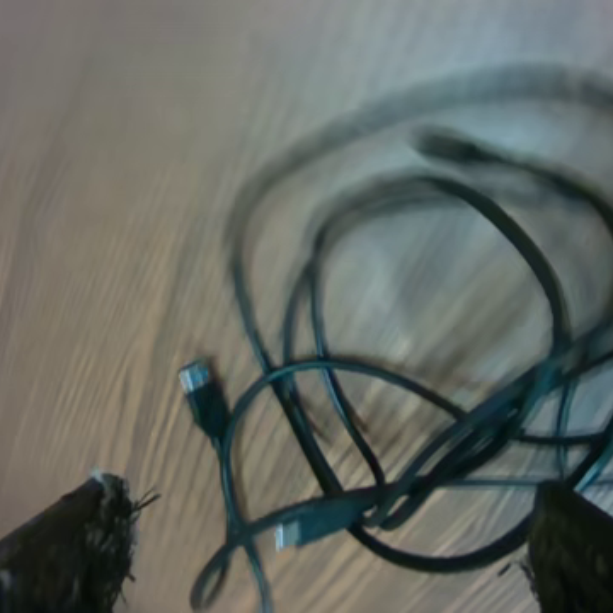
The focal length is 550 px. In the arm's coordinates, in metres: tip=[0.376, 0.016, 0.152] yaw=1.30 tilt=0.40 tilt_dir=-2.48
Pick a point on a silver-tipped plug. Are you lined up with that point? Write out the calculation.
Silver-tipped plug: at (293, 535)
Spot straight below the gripper: (457, 319)
Gap right in the image ~ -0.080 m
Gap up in the image ~ -0.124 m
Image right, in the arm's axes = (cos(yaw), sin(yaw)) = (cos(1.30), sin(1.30)) = (0.267, 0.964)
Image up, in the arm's axes = (-sin(yaw), cos(yaw)) = (-0.964, 0.267)
Move = gap right * image right + gap up * image up = -0.080 * (0.267, 0.964) + (-0.124) * (-0.964, 0.267) = (0.098, -0.110) m
Target = tip + move = (0.376, 0.016) + (0.098, -0.110) = (0.474, -0.094) m
Length of the move = sqrt(0.098**2 + (-0.110)**2) = 0.147 m
Lined up (within 0.02 m)? 0.147 >= 0.02, so no
